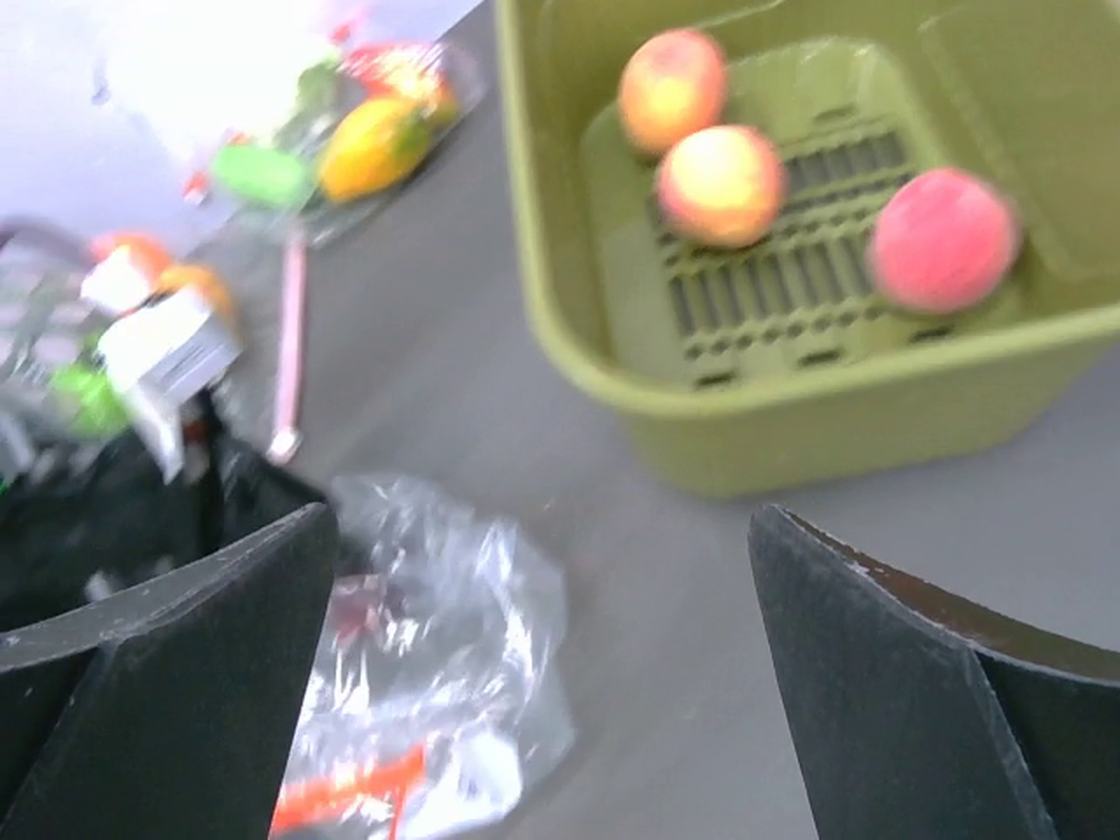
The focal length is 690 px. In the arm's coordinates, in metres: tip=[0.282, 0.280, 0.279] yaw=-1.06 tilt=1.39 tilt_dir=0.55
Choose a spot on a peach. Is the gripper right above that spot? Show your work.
Peach: pixel (674, 79)
Spot straight below the gripper: (659, 693)
Gap right in the picture ≈ 0.049 m
Gap up in the picture ≈ 0.367 m
Picture right, in the arm's axes = (cos(yaw), sin(yaw)) = (cos(-1.06), sin(-1.06)) = (0.489, -0.872)
Picture up, in the arm's axes = (-sin(yaw), cos(yaw)) = (0.872, 0.489)
Move = gap right * picture right + gap up * picture up = 0.049 * (0.489, -0.872) + 0.367 * (0.872, 0.489) = (0.344, 0.137) m
New position = tip + move = (0.282, 0.280) + (0.344, 0.137) = (0.626, 0.417) m
Length of the move = sqrt(0.344^2 + 0.137^2) = 0.370 m
Lined up (within 0.02 m)? 0.370 >= 0.02, so no
